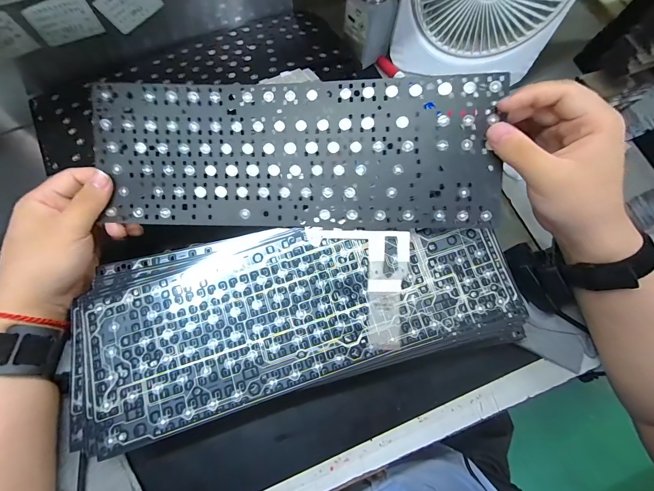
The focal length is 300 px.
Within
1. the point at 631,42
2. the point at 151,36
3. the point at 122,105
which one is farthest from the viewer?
the point at 151,36

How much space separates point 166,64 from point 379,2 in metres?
0.282

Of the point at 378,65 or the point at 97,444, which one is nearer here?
the point at 97,444

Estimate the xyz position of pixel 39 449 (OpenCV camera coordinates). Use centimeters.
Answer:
(-22.9, 16.2, 23.6)

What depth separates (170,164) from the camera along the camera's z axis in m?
0.265

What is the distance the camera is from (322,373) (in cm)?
24.0

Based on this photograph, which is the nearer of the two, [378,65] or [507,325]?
[507,325]

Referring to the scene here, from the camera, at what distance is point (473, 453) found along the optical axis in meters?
0.461

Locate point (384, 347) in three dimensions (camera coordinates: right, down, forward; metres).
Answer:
(0.048, 0.085, 0.246)

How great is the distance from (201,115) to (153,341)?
0.645ft

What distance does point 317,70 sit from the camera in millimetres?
360

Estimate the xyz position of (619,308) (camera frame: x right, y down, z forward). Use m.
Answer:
(0.251, 0.054, 0.255)

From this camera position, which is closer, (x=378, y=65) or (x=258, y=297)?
(x=258, y=297)

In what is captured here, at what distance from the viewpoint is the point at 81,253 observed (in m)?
0.249

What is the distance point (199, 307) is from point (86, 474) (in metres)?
0.171

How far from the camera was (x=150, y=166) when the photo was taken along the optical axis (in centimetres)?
26.5

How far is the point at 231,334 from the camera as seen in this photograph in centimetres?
24.6

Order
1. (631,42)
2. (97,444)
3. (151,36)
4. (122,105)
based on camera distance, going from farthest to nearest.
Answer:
(151,36)
(631,42)
(122,105)
(97,444)

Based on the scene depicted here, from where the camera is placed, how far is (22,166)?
423mm

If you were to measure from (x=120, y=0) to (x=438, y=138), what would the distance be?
37.6 cm

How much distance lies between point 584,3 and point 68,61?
839mm

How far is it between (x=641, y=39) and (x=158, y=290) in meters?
0.540

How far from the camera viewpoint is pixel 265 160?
26.0 centimetres
